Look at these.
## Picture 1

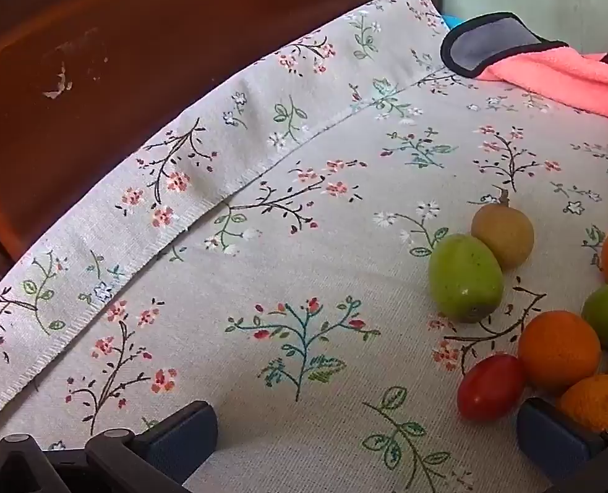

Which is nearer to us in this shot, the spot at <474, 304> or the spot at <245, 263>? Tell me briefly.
The spot at <474, 304>.
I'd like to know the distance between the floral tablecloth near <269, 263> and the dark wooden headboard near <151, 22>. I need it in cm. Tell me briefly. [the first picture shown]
Looks like 14 cm.
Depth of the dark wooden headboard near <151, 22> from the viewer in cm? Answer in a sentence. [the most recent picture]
I'd estimate 21 cm.
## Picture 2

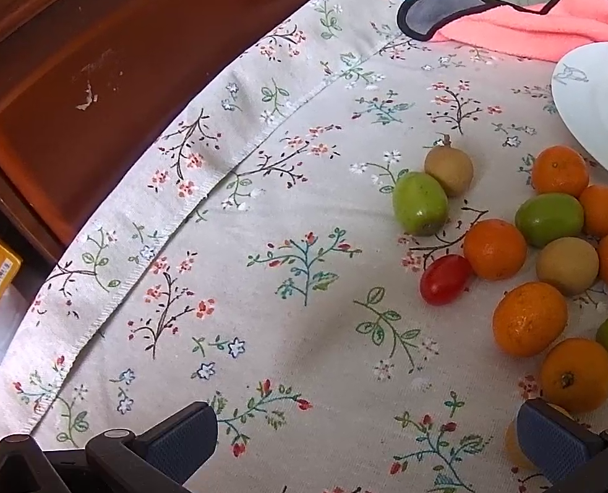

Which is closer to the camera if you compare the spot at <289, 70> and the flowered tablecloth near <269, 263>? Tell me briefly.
Going with the flowered tablecloth near <269, 263>.
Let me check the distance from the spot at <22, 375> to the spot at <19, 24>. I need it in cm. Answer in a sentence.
I get 19 cm.
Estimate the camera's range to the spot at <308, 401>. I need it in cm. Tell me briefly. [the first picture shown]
Looks like 15 cm.
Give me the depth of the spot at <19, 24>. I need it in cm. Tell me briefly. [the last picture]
Somewhere near 18 cm.
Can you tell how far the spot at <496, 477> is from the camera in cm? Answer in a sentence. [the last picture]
It's about 16 cm away.
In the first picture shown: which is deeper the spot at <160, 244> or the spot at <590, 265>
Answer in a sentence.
The spot at <160, 244> lies farther out.
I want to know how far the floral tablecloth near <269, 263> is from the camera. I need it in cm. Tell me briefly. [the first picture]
20 cm or so.
